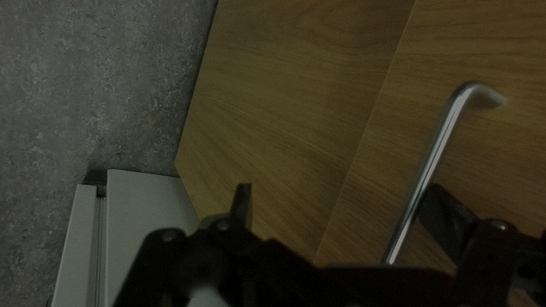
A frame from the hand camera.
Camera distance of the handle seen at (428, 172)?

Roughly 151 mm.

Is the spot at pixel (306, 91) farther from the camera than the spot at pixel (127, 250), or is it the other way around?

It's the spot at pixel (127, 250).

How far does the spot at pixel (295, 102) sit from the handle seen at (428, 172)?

Roughly 199 mm in a straight line.

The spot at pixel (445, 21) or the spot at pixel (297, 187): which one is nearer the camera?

the spot at pixel (445, 21)

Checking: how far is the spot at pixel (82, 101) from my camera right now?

730 mm.

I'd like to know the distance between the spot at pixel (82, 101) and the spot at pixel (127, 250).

Around 409 mm, point to point.

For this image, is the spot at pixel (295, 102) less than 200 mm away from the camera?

no

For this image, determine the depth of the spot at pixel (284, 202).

Depth: 313 mm.

